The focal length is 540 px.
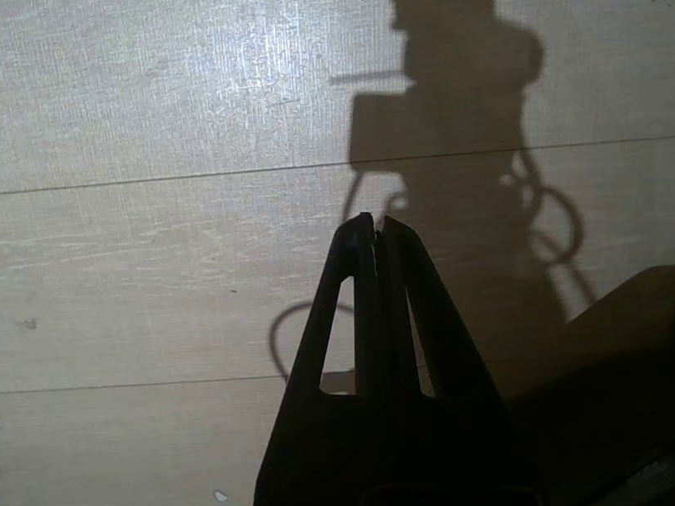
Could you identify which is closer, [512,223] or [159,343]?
[512,223]

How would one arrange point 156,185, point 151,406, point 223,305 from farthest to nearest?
point 151,406, point 223,305, point 156,185

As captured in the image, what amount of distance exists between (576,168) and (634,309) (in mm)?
144

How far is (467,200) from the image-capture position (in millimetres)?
440

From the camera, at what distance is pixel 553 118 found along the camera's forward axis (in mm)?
415

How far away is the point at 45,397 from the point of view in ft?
1.694

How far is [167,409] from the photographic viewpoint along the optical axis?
1.701 ft

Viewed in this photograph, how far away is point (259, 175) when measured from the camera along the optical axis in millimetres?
431

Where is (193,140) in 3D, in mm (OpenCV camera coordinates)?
(-113, -89, 421)

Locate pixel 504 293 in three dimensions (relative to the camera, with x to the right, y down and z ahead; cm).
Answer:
(14.5, 3.5, 47.0)

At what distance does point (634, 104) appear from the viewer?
0.412 m

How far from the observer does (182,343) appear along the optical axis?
490 millimetres

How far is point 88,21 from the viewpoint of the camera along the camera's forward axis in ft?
1.278

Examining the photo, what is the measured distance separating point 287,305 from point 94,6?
0.903 ft

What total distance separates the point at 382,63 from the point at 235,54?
4.33 inches

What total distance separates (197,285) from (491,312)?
0.259 m

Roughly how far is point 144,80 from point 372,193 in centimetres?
19.5

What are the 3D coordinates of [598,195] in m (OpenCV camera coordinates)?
(0.211, -0.047, 0.438)

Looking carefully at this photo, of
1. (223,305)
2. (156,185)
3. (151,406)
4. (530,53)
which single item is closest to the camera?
(530,53)

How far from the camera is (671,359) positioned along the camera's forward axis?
1.604ft

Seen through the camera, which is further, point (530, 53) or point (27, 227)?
point (27, 227)

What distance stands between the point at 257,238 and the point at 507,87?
23.0cm

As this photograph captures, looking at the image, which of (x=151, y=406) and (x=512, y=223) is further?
(x=151, y=406)
